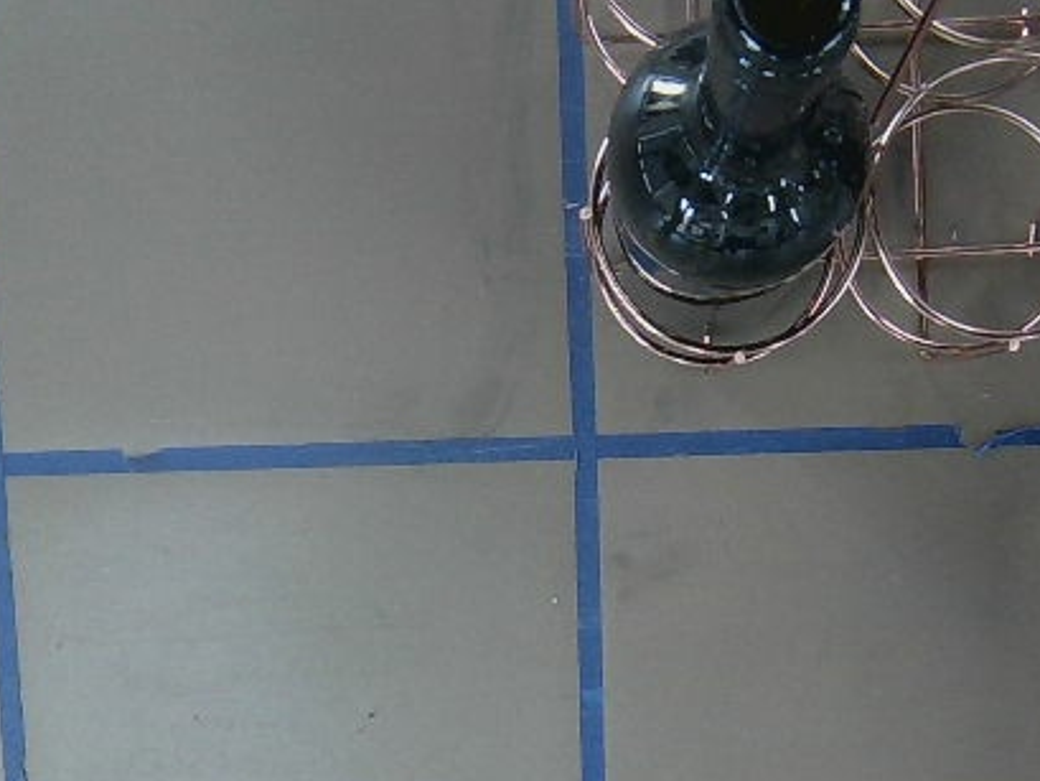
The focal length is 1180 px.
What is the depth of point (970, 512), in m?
0.484
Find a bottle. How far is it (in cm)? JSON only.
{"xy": [738, 125], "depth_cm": 26.8}
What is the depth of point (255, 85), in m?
0.467
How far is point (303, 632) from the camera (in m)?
0.491
